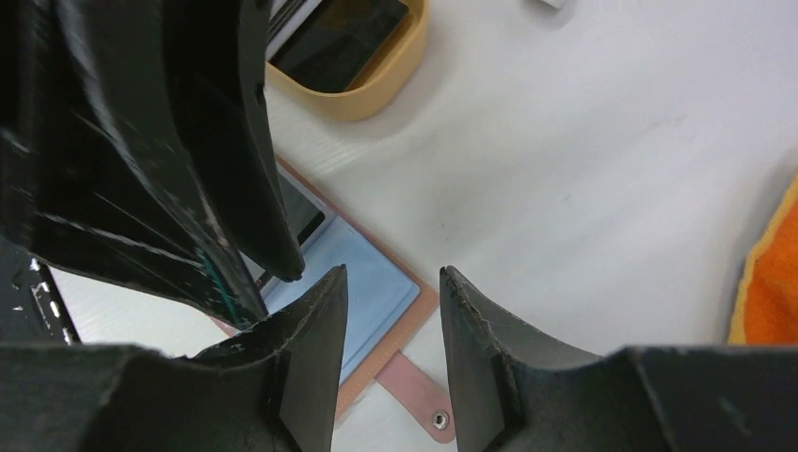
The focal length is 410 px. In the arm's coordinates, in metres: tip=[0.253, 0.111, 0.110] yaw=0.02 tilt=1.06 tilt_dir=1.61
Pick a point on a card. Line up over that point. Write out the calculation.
Card: at (303, 213)
Spot straight below the gripper: (401, 283)
Gap right in the image ≈ -0.060 m
Gap up in the image ≈ 0.043 m
Image right, in the arm's axes = (cos(yaw), sin(yaw)) = (cos(0.02), sin(0.02)) = (1.000, 0.020)
Image up, in the arm's axes = (-sin(yaw), cos(yaw)) = (-0.020, 1.000)
Move = gap right · image right + gap up · image up = -0.060 · (1.000, 0.020) + 0.043 · (-0.020, 1.000) = (-0.061, 0.042) m
New position = tip + move = (0.253, 0.111) + (-0.061, 0.042) = (0.192, 0.153) m
Distance to move = √((-0.061)² + 0.042²) = 0.074 m
Lined up before moving (within 0.02 m)? 0.074 ≥ 0.02, so no
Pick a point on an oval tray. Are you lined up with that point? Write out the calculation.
Oval tray: at (393, 83)
Spot straight below the gripper: (401, 283)
Gap right in the image ≈ -0.003 m
Gap up in the image ≈ 0.120 m
Image right, in the arm's axes = (cos(yaw), sin(yaw)) = (cos(0.02), sin(0.02)) = (1.000, 0.020)
Image up, in the arm's axes = (-sin(yaw), cos(yaw)) = (-0.020, 1.000)
Move = gap right · image right + gap up · image up = -0.003 · (1.000, 0.020) + 0.120 · (-0.020, 1.000) = (-0.005, 0.120) m
New position = tip + move = (0.253, 0.111) + (-0.005, 0.120) = (0.248, 0.231) m
Distance to move = √((-0.005)² + 0.120²) = 0.120 m
Lined up (within 0.02 m)? 0.120 ≥ 0.02, so no
